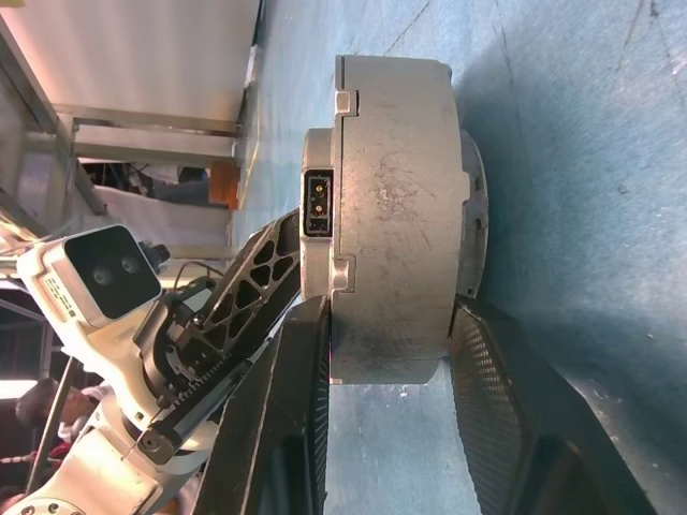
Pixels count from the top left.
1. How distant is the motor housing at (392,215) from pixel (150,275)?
0.155 meters
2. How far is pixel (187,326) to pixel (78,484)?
0.106 meters
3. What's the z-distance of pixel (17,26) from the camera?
0.765 meters
